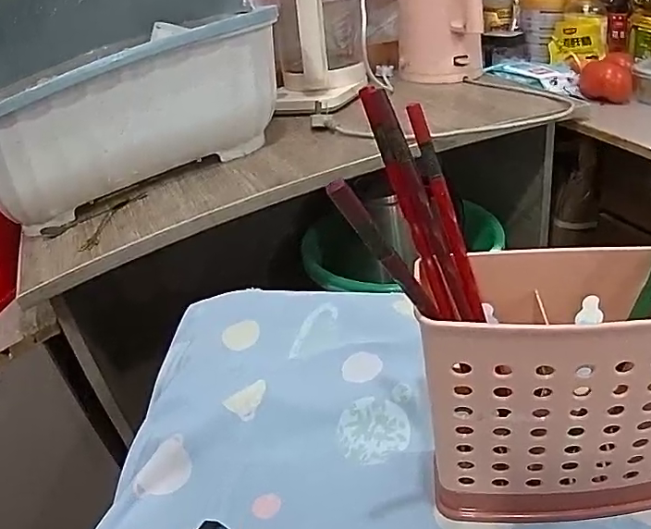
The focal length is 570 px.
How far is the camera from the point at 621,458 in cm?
25.9

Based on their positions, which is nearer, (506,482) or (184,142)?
(506,482)

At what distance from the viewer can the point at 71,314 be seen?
2.022ft

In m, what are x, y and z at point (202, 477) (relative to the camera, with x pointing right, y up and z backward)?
(-0.089, -0.141, -0.366)

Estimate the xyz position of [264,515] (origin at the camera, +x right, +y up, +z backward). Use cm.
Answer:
(-4.3, -15.3, -33.1)

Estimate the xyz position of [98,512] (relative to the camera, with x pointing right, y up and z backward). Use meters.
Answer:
(-0.352, -0.342, -0.738)

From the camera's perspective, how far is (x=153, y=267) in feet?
3.06

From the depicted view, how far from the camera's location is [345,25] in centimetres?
83.0

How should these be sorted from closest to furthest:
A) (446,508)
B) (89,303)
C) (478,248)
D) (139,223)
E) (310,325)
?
1. (446,508)
2. (310,325)
3. (139,223)
4. (89,303)
5. (478,248)

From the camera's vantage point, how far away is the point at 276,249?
107.2 centimetres

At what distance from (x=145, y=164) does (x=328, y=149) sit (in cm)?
22.6

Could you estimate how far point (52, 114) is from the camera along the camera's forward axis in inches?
22.36

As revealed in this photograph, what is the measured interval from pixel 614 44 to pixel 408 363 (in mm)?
952

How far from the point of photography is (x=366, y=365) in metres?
0.41

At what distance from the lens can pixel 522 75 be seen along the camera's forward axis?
2.989 feet

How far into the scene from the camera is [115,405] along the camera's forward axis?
2.253ft

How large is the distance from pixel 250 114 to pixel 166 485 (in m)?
0.47

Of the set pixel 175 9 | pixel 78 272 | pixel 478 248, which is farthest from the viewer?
pixel 478 248

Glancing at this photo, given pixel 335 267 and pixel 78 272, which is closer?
pixel 78 272

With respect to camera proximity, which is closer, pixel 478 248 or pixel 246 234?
pixel 478 248

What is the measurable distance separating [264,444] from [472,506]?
0.494ft

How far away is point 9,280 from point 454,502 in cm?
65.4

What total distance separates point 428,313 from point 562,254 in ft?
0.28
